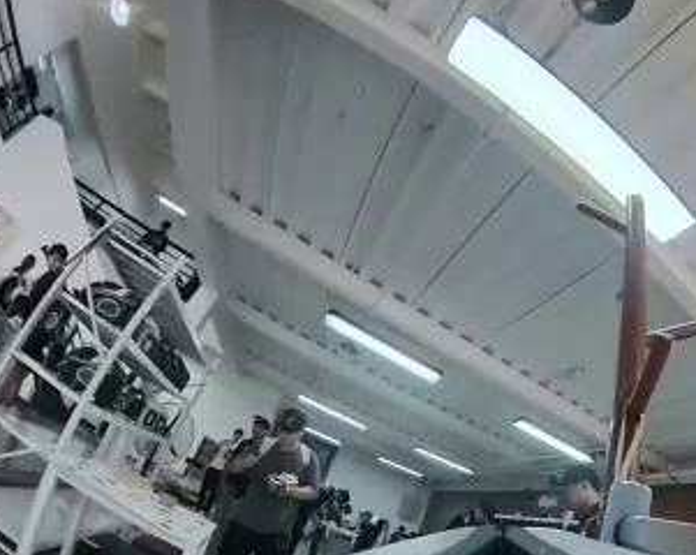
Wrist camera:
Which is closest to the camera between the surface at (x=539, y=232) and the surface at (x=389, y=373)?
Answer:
the surface at (x=539, y=232)
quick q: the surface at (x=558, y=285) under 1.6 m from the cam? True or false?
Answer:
false
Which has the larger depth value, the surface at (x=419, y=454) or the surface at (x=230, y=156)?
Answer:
the surface at (x=419, y=454)
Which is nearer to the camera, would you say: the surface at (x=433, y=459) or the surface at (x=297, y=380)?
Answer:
the surface at (x=433, y=459)
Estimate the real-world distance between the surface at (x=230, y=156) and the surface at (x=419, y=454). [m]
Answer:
4.10 m
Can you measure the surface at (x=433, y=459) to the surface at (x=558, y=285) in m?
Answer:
3.34 m
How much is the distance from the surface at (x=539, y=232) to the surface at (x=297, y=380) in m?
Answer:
4.25 m
